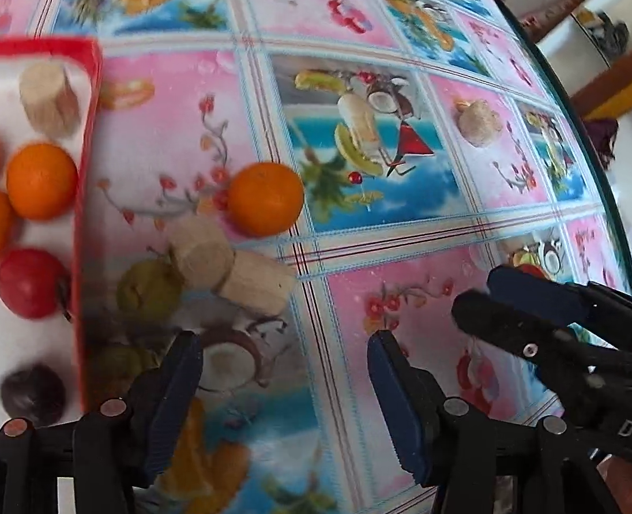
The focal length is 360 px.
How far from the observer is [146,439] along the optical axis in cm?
6.5

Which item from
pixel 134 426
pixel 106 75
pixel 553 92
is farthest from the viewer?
pixel 553 92

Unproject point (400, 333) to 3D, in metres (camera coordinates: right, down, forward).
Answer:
(0.047, 0.042, 0.188)

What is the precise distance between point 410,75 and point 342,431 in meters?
0.262

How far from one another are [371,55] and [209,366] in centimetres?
24.8

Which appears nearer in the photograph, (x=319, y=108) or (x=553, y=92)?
(x=319, y=108)

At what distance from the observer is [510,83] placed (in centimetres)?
34.7

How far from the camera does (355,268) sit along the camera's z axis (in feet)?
0.617

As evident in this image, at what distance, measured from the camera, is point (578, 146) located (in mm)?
399

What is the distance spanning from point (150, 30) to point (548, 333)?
10.51 inches

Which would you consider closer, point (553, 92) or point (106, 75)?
point (106, 75)

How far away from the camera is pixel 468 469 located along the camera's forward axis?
5.8 cm

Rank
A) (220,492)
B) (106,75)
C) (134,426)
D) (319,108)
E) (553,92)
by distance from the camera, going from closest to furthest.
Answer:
(134,426) < (220,492) < (106,75) < (319,108) < (553,92)

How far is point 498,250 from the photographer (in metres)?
0.243

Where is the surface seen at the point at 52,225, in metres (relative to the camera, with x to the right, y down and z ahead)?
(-0.117, -0.013, 0.126)

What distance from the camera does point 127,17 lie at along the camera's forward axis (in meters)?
0.173

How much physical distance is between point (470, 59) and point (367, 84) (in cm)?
18.6

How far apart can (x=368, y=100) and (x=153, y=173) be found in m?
0.153

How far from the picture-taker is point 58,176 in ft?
0.361

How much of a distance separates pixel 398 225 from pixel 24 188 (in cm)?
19.4

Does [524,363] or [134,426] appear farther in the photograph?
[524,363]

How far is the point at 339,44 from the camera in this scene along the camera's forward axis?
23.7 cm

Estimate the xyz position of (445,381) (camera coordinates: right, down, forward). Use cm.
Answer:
(7.8, 7.4, 19.2)
